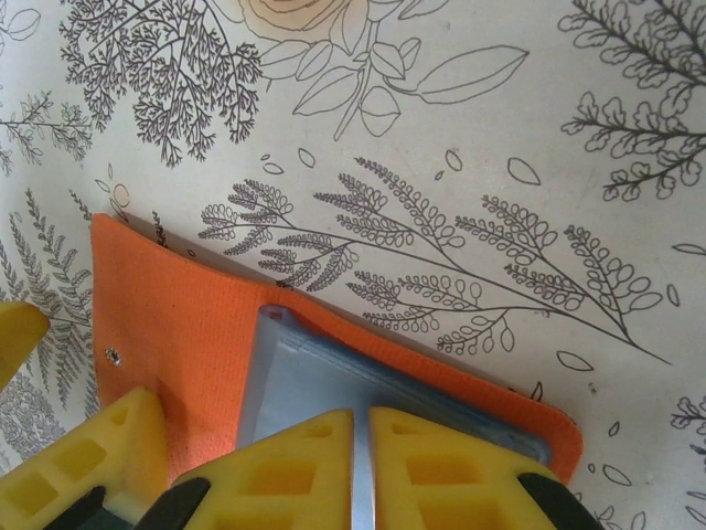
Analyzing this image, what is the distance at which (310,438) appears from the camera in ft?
0.248

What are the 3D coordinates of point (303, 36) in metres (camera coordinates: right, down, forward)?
(-0.011, -0.050, 0.094)

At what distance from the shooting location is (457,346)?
92 millimetres

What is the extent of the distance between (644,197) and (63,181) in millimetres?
170

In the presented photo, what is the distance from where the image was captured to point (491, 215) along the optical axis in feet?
0.272

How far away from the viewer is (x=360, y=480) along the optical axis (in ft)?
0.345

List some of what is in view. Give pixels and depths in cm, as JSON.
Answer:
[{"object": "grey-blue inner panel", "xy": [320, 381], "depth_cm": 10.3}, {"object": "stud", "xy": [113, 354], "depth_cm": 14.9}]

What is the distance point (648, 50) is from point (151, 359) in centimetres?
14.5

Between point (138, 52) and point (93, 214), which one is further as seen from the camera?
point (93, 214)

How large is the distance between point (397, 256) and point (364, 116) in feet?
0.100

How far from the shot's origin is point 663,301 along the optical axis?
0.237 ft

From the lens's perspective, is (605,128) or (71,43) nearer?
(605,128)

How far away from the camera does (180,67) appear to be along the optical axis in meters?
0.113

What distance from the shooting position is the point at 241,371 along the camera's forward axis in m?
0.119

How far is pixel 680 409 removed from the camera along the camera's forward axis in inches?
2.93

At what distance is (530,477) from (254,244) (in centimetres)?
8.1

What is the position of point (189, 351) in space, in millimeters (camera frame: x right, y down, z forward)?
(-49, 25, 126)

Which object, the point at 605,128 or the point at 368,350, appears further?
the point at 368,350
